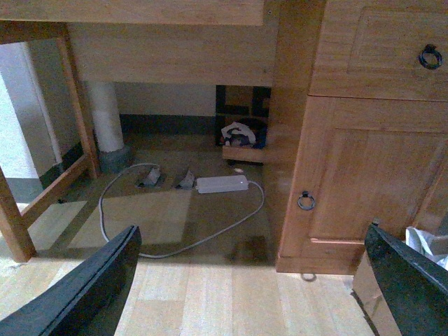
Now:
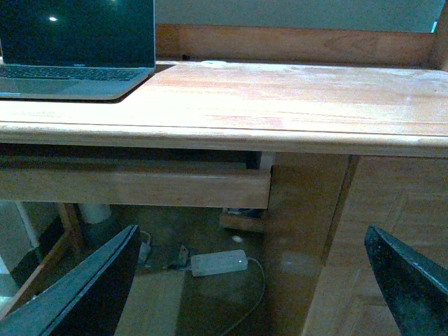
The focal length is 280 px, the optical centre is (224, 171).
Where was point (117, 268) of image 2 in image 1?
on the gripper
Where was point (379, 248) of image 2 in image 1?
on the gripper
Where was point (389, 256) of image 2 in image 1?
on the gripper
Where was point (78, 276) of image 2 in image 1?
on the gripper
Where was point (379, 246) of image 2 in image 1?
on the gripper
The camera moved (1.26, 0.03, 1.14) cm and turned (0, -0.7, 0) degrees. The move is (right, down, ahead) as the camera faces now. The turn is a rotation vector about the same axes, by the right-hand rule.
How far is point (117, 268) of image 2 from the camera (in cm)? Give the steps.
Match in image 1: it moves with the camera, so can't triangulate
Depth ≈ 8.3 cm
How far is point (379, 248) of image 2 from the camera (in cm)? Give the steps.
Match in image 1: it moves with the camera, so can't triangulate
Depth ≈ 9.2 cm
